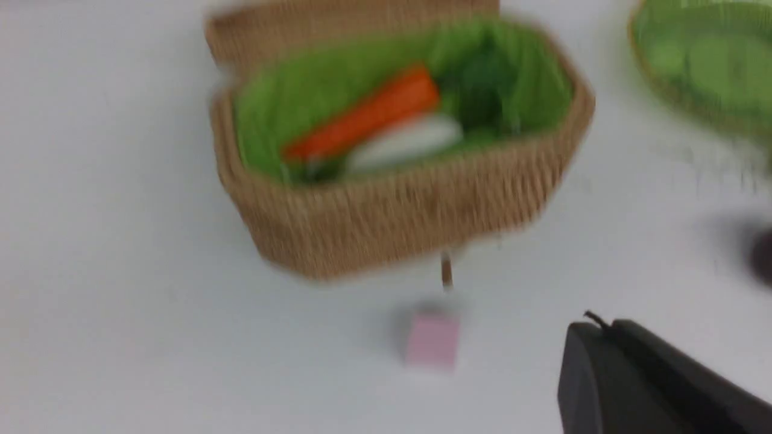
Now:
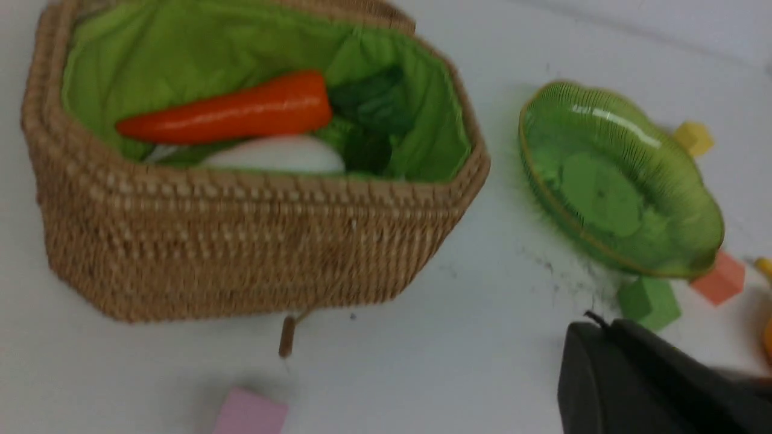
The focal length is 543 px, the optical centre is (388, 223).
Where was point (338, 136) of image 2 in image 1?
[452, 96]
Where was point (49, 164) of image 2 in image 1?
[245, 210]
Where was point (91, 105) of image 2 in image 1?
[255, 147]
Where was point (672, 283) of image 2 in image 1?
out of view
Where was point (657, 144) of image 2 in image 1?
out of view
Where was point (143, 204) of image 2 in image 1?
[317, 217]
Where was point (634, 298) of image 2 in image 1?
out of view
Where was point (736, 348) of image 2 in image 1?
out of view
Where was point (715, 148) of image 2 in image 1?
out of view
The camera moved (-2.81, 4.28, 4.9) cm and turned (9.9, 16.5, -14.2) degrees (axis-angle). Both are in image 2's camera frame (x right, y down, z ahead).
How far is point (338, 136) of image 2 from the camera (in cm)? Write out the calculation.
In image 1: (452, 96)
Lens distortion: small
Corrected for the turn = (452, 96) rotated by (-9.9, -16.5, 14.2) degrees = (313, 191)
Parallax in y = 191 - 136 = 55 px
Pixels from centre = 191 - 223 = -32 px
Depth = (focal length × move down - pixels from centre × move ahead) / parallax = (543 × 4.28 - (-32) × 4.9) / 55 = (2324.04 - (-156.8)) / 55 = 2480.84 / 55 = 45.1 cm
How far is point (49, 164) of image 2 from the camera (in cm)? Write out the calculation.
In image 1: (245, 210)
Lens distortion: small
Corrected for the turn = (245, 210) rotated by (-9.9, -16.5, 14.2) degrees = (55, 248)
Parallax in y = 248 - 164 = 84 px
Pixels from centre = 248 - 223 = 25 px
Depth = (focal length × move down - pixels from centre × move ahead) / parallax = (543 × 4.28 - 25 × 4.9) / 84 = (2324.04 - 122.5) / 84 = 2201.54 / 84 = 26.2 cm
